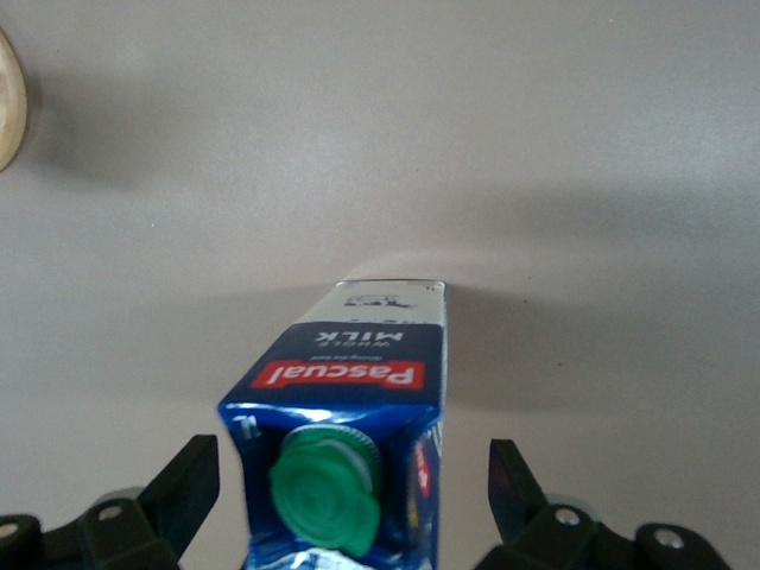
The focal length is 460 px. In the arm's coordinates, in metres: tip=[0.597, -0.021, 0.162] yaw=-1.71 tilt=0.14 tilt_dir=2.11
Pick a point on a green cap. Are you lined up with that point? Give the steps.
Green cap: at (325, 472)
Where the gripper would land: (354, 464)
Error right in the picture ≈ -0.001 m
Error up in the picture ≈ 0.019 m
Picture right, in the arm's axes = (cos(yaw), sin(yaw)) = (cos(-1.71), sin(-1.71)) = (-0.139, -0.990)
Picture up, in the arm's axes = (-sin(yaw), cos(yaw)) = (0.990, -0.139)
Move = error right · picture right + error up · picture up = -0.001 · (-0.139, -0.990) + 0.019 · (0.990, -0.139) = (0.019, -0.002) m
Goal = tip + move = (0.597, -0.021) + (0.019, -0.002) = (0.616, -0.023) m
Distance to move = √(0.019² + (-0.002)²) = 0.019 m
Lined up (within 0.02 m)? 0.019 < 0.02, so yes
